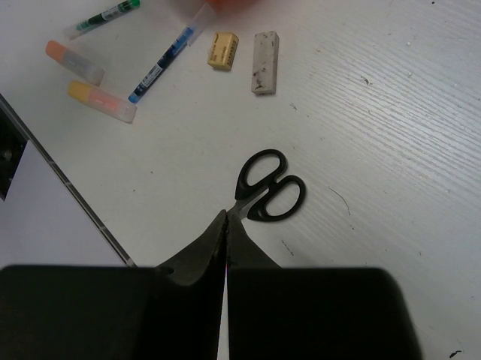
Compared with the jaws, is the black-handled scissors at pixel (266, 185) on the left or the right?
Right

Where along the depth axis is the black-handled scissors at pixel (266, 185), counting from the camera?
Roughly 26.6cm

